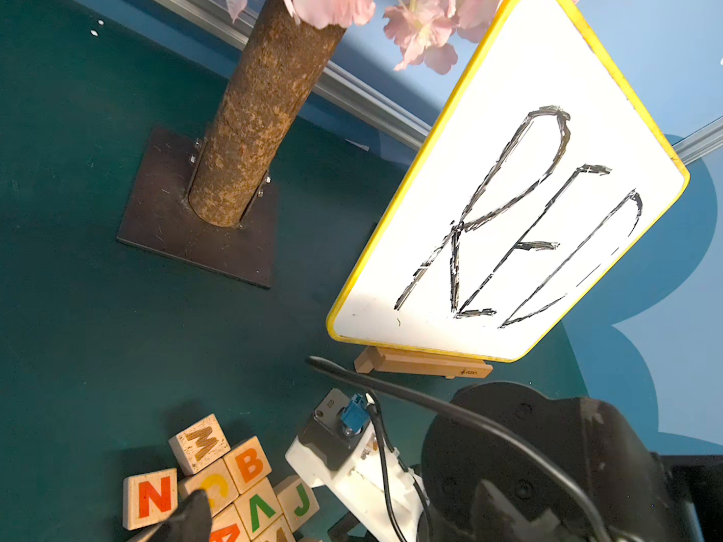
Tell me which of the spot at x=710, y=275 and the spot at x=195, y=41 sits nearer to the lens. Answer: spot at x=195, y=41
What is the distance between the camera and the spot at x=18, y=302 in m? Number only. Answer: 0.225
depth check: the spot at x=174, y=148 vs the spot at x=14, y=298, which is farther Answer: spot at x=174, y=148
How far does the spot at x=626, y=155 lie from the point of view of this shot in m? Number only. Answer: 0.337
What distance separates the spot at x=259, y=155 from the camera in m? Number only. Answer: 0.283
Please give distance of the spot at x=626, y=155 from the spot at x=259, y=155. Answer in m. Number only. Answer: 0.329
